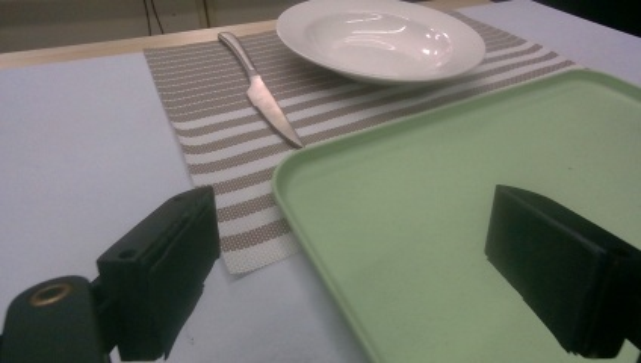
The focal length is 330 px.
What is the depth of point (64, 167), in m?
0.22
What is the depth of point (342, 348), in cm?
15.1
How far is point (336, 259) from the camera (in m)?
0.18
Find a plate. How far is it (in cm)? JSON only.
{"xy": [378, 37], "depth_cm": 39.0}
